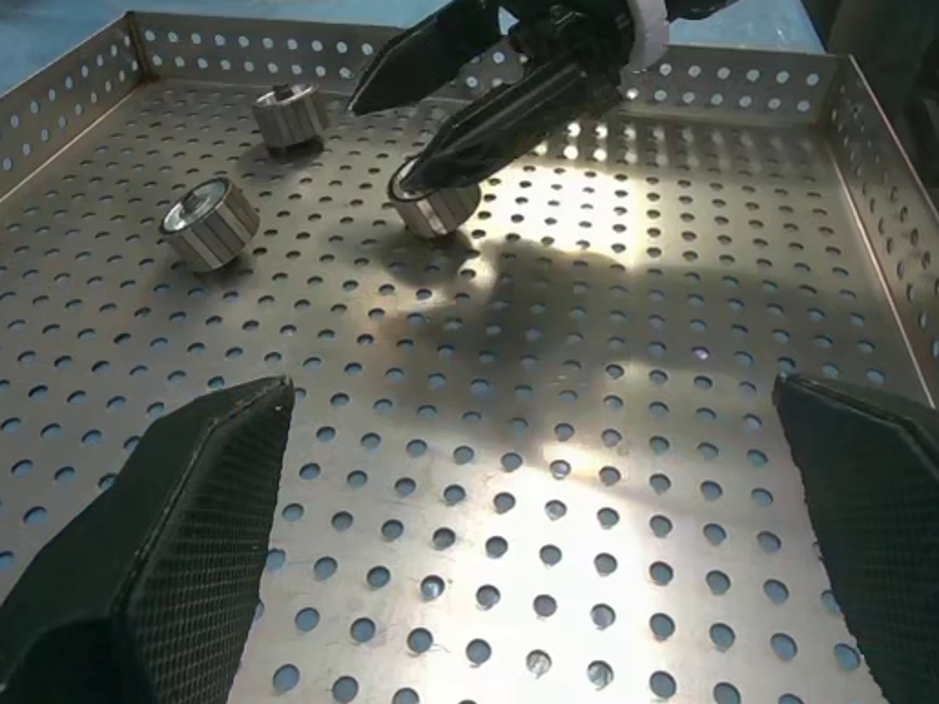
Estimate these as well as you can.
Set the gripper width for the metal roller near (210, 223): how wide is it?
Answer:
Maybe 3.4 cm.
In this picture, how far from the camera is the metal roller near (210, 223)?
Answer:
Roughly 27.5 cm from the viewpoint.
